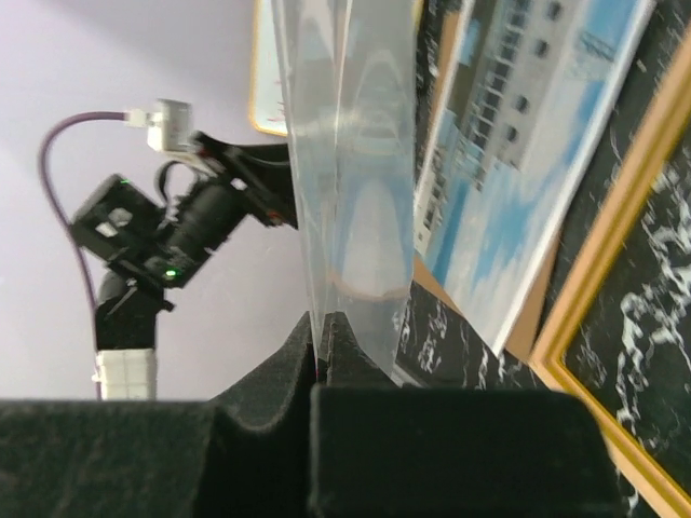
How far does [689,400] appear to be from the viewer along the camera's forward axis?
0.363 metres

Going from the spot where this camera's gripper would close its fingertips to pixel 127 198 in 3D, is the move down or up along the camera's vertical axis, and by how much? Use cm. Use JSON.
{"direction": "up", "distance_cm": 7.5}

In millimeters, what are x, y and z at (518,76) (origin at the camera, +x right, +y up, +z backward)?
(201, 212, -542)

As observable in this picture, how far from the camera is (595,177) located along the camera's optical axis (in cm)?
44.9

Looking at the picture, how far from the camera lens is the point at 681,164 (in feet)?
1.213

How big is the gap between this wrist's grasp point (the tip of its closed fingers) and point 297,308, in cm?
82.1

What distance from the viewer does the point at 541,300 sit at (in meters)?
0.510

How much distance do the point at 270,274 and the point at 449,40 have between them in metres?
0.524

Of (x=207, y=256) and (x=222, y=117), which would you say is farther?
(x=222, y=117)

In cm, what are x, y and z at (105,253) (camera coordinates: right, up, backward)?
(-22.8, 0.6, -44.3)

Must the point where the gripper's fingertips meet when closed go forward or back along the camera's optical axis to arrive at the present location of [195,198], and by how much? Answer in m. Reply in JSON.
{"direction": "forward", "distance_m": 0.313}

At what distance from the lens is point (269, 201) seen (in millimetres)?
444

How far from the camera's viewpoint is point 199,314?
0.899m

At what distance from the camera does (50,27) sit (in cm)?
74.3

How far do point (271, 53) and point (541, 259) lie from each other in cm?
58.1

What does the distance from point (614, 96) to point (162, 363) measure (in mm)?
835

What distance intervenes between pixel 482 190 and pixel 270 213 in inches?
11.47

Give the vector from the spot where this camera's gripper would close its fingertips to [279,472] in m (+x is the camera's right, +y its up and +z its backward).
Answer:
(0.000, -0.005, 0.097)

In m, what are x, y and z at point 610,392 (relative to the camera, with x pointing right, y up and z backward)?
(0.247, -0.124, -0.430)

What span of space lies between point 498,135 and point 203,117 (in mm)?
525

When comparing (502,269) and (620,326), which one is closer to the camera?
(620,326)

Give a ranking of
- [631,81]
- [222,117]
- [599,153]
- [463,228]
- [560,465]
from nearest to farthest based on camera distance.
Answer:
1. [560,465]
2. [631,81]
3. [599,153]
4. [463,228]
5. [222,117]

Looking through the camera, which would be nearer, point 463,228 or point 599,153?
point 599,153

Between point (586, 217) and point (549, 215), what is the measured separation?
4.6 cm

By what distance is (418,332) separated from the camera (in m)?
0.782

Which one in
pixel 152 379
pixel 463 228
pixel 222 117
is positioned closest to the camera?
pixel 152 379

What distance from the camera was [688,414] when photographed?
364 millimetres
